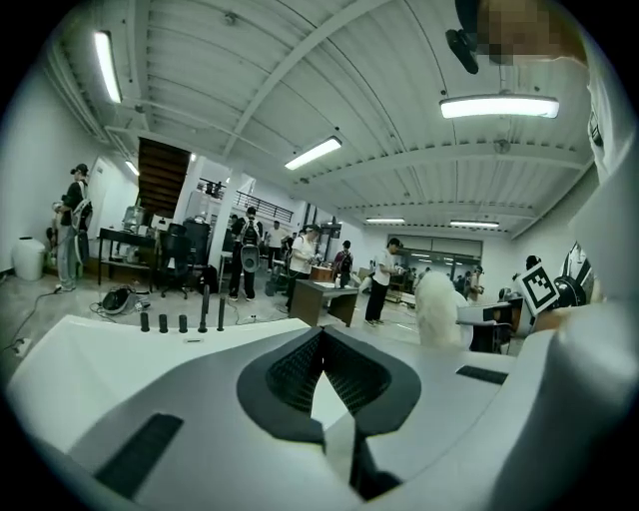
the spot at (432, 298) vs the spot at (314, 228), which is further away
The spot at (314, 228)
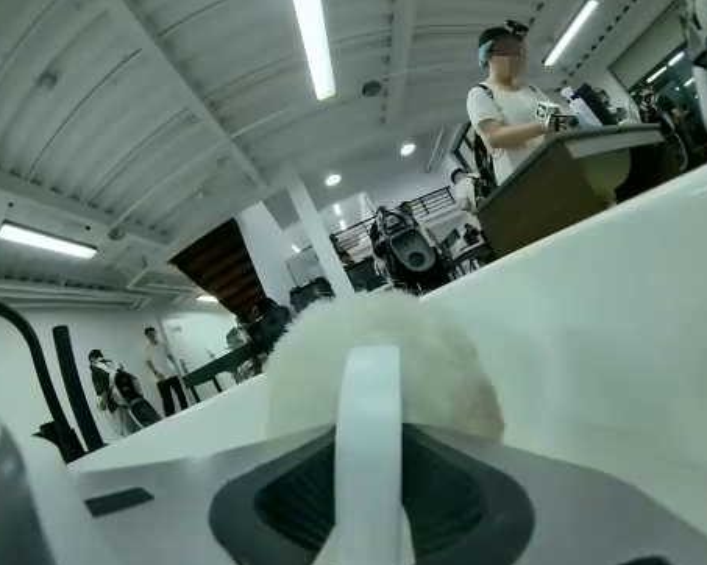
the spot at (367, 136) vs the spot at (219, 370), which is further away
The spot at (367, 136)
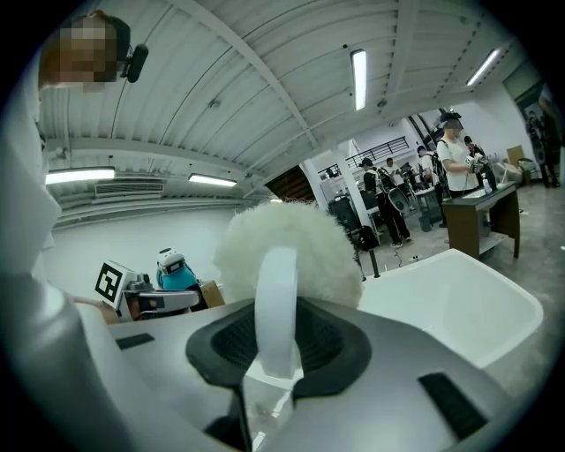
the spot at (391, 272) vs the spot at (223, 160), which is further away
The spot at (223, 160)
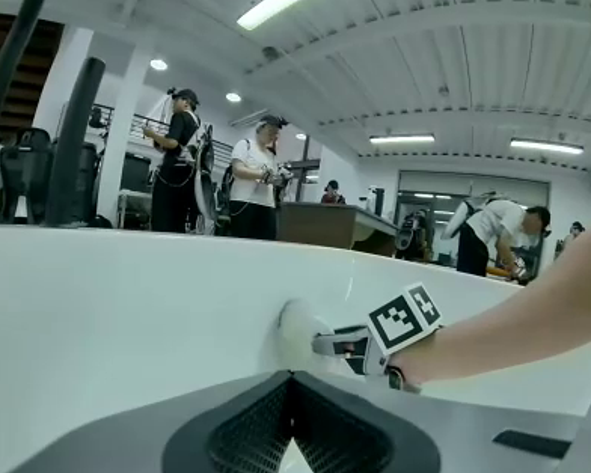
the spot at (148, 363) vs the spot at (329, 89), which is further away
The spot at (329, 89)
